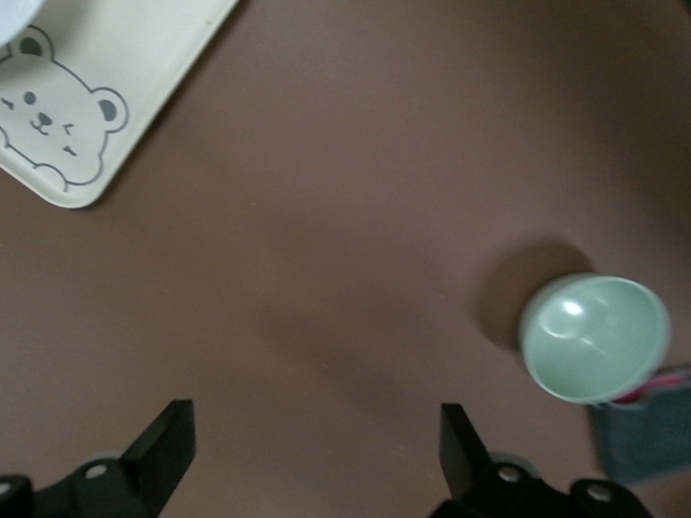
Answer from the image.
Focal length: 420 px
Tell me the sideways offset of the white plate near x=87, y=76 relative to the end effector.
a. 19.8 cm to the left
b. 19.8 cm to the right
a
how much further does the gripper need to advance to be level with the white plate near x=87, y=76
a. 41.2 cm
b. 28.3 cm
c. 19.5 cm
c
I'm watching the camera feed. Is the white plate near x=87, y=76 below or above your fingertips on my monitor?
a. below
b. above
b
